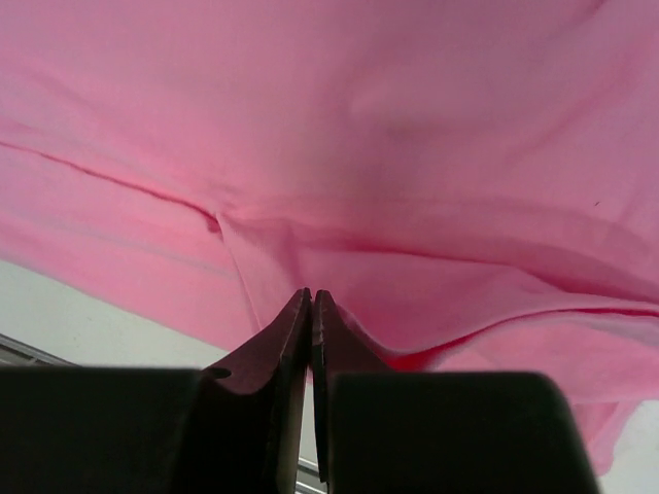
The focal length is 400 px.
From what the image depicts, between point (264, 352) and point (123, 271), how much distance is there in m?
0.20

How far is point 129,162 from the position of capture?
0.20 m

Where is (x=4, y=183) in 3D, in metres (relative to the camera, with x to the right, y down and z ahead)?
(-0.194, -0.042, 0.238)

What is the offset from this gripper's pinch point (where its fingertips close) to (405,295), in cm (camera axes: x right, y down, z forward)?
(4.0, 0.2, 3.1)

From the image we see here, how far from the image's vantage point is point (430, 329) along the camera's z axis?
181 millimetres

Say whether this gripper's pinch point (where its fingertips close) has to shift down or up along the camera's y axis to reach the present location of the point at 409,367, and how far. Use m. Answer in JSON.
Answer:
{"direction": "down", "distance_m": 0.038}

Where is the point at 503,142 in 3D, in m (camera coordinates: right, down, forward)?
(0.061, -0.039, 0.142)

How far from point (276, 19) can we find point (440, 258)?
0.11m

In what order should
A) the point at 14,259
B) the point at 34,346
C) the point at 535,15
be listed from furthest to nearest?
the point at 34,346, the point at 14,259, the point at 535,15

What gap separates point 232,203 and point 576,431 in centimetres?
17.7

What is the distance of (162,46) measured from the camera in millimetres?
162

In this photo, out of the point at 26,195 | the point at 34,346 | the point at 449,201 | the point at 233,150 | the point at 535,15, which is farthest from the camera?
the point at 34,346

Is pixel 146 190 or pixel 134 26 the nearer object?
pixel 134 26

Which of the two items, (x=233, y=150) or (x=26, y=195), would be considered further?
(x=26, y=195)

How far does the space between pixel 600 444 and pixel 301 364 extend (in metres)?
0.20

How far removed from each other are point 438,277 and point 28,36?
0.692ft

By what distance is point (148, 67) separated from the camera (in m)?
0.17

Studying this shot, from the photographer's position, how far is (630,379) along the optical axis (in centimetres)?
16.8

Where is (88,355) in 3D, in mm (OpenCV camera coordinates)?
(-198, 84, 327)

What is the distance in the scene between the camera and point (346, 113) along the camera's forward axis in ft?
0.51

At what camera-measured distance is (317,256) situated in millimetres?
186

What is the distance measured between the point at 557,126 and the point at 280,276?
0.422ft

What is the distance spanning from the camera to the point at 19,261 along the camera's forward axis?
273 mm

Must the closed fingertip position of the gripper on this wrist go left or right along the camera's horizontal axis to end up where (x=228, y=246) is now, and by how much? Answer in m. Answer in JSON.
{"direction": "left", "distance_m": 0.044}

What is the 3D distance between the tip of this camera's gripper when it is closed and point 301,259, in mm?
43

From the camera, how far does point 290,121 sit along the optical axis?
0.535 ft

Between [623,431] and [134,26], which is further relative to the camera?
[623,431]
